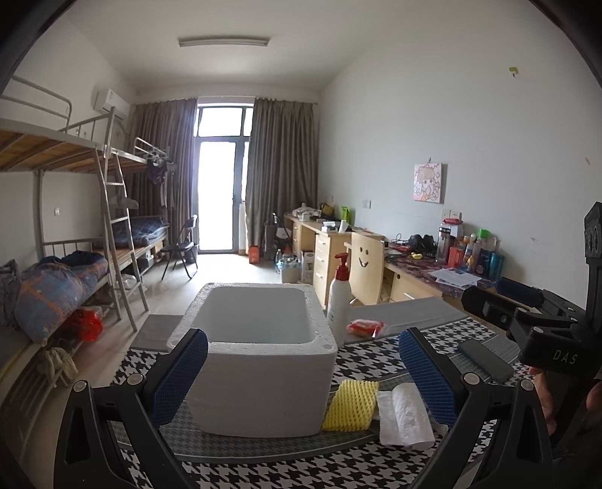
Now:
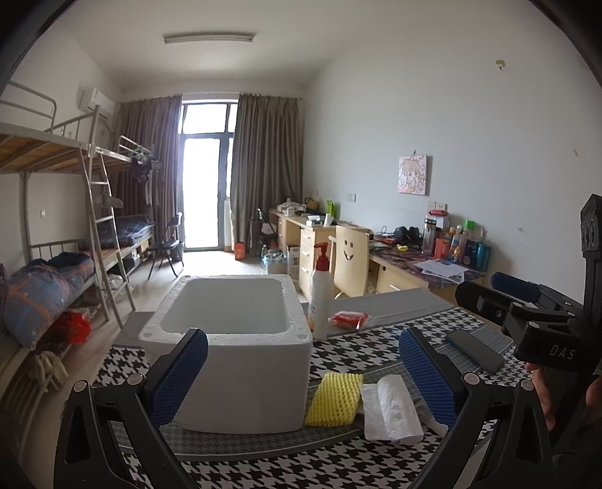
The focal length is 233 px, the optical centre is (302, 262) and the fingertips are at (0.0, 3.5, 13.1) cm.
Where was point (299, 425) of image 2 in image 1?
[317, 429]
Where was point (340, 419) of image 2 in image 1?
[357, 425]
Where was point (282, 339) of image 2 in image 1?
[309, 349]
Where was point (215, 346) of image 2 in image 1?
[243, 355]
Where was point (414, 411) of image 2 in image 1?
[427, 418]
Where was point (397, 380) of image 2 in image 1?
[411, 388]
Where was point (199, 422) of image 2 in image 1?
[220, 426]
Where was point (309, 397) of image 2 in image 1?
[327, 403]
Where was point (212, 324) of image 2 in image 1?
[240, 333]
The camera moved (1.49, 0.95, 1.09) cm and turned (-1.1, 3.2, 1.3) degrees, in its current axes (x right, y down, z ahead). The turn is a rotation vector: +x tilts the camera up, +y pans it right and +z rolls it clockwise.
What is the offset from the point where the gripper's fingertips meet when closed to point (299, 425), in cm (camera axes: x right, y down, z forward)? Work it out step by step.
Same point in image 1: (317, 429)
Lens distortion: too large to triangulate
Estimated depth ≈ 24.4 cm
Right of the camera ≈ -0.4 cm
Down from the camera ≈ 20.9 cm
Offset = (right, down, depth) - fingertips = (-0.4, 20.9, 24.4) - (0.0, 3.5, 13.1) = (-0.4, 17.4, 11.3) cm
Would closing now pinch that exact spot? no
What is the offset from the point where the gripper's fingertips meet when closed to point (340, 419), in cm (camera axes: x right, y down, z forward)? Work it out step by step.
Same point in image 1: (357, 425)
Lens distortion: too large to triangulate
Estimated depth ≈ 23.6 cm
Right of the camera ≈ 4.7 cm
Down from the camera ≈ 19.5 cm
Offset = (right, down, depth) - fingertips = (4.7, 19.5, 23.6) - (0.0, 3.5, 13.1) = (4.7, 16.0, 10.5) cm
Would closing now pinch that exact spot? no
